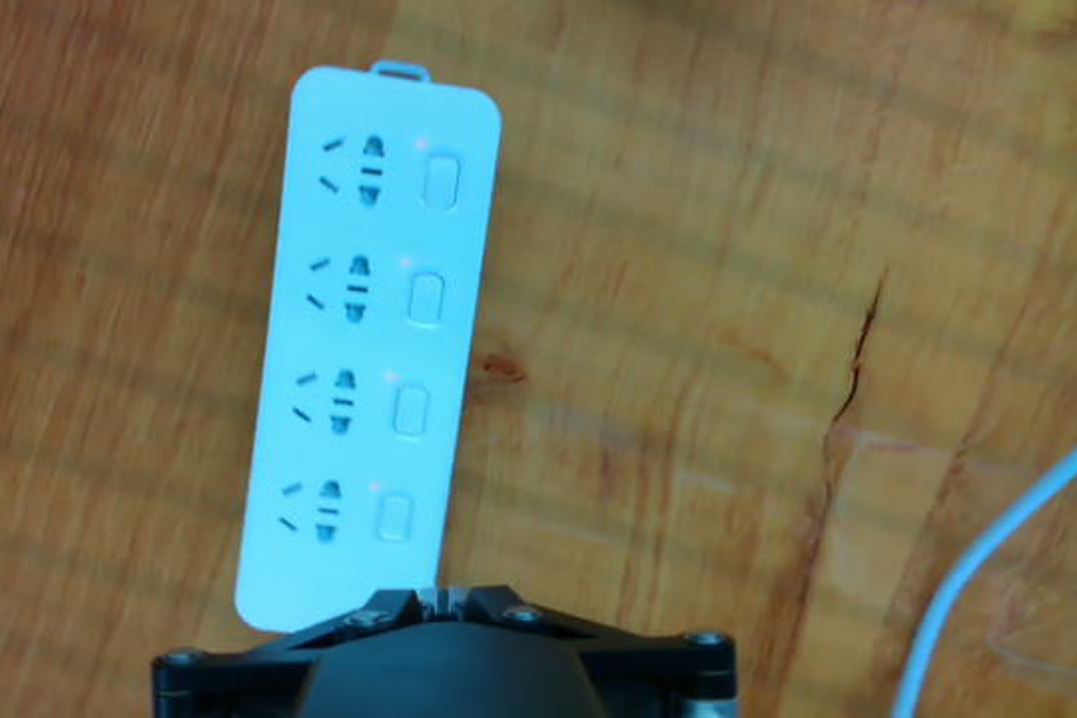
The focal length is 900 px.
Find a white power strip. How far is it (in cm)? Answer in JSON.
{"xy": [391, 132], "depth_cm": 31.9}
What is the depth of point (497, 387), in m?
0.366
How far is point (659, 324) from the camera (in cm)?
36.6
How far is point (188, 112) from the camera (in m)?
0.341
